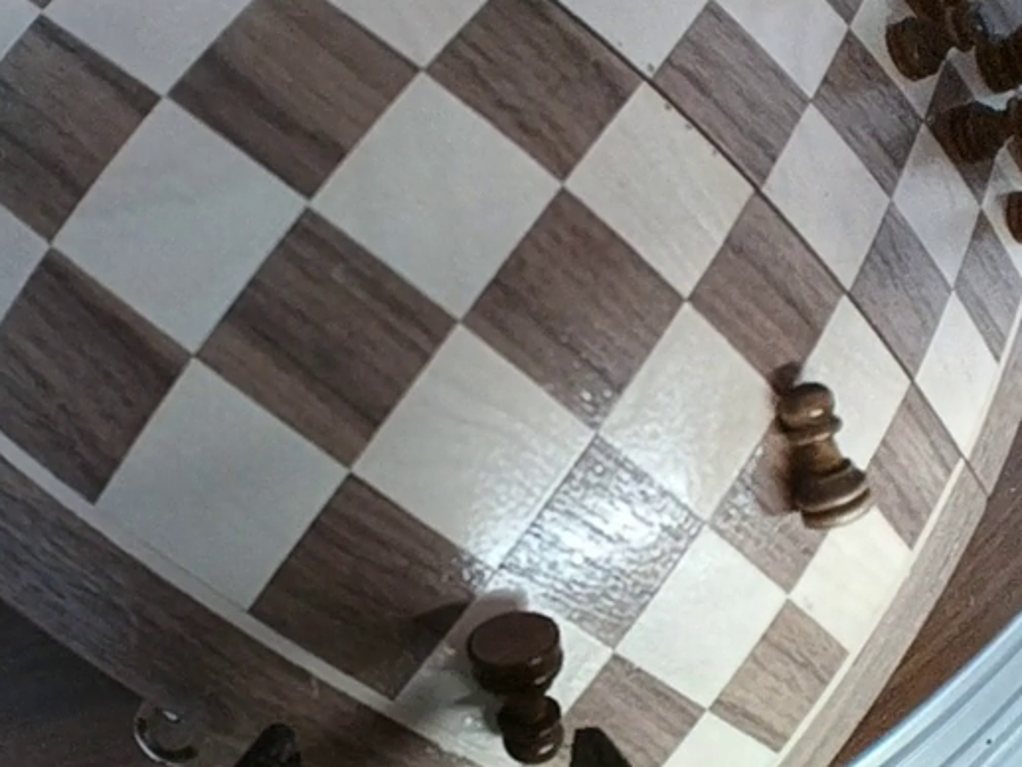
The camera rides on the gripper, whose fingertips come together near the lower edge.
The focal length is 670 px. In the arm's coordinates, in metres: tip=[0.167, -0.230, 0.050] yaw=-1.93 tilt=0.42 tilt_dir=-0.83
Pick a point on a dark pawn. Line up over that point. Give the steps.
Dark pawn: at (514, 647)
Going straight down, the gripper lands at: (416, 706)
Error right in the picture ~ 0.014 m
Error up in the picture ~ 0.015 m
Picture right, in the arm's axes = (cos(yaw), sin(yaw)) = (cos(-1.93), sin(-1.93)) = (-0.352, -0.936)
Picture up, in the arm's axes = (-sin(yaw), cos(yaw)) = (0.936, -0.352)
Move = error right * picture right + error up * picture up = 0.014 * (-0.352, -0.936) + 0.015 * (0.936, -0.352) = (0.009, -0.018) m
Target = tip + move = (0.167, -0.230) + (0.009, -0.018) = (0.176, -0.248) m
Distance to move = sqrt(0.009**2 + (-0.018)**2) = 0.02012 m
Lined up before the move (within 0.02 m)? 0.02012 >= 0.02, so no
